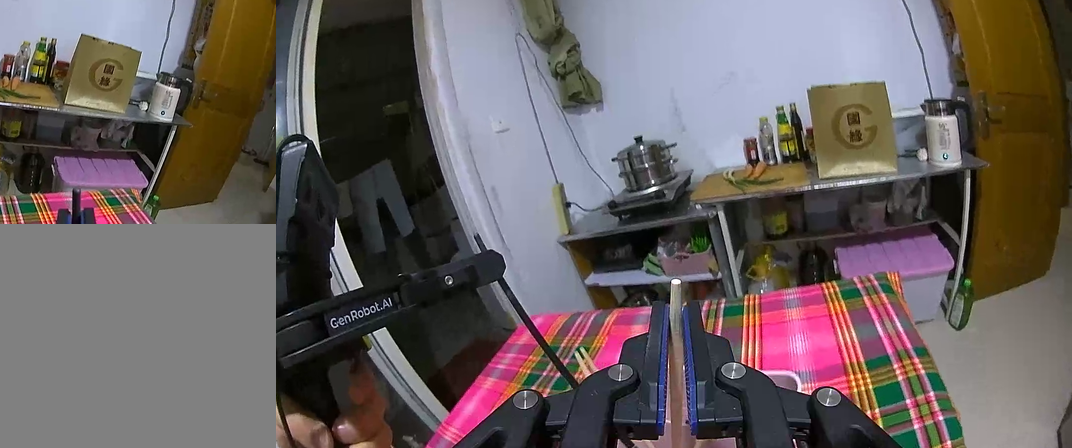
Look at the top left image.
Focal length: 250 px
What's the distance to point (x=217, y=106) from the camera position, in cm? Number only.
163.8
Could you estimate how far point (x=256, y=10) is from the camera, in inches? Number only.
60.3
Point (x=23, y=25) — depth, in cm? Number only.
124.3
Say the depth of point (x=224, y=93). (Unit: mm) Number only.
1633
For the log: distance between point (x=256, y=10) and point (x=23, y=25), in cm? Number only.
151.0
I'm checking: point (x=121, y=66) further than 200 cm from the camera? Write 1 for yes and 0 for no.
0
